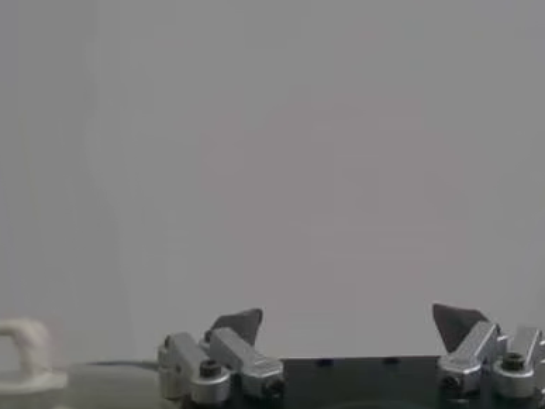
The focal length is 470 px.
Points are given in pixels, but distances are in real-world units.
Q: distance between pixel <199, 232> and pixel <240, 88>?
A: 0.198 meters
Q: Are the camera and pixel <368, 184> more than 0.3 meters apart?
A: yes
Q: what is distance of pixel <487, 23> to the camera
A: 0.600 meters
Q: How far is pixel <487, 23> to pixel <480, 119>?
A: 0.132 meters
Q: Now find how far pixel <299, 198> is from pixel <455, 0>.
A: 0.342 meters
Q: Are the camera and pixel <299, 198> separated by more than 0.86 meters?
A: no
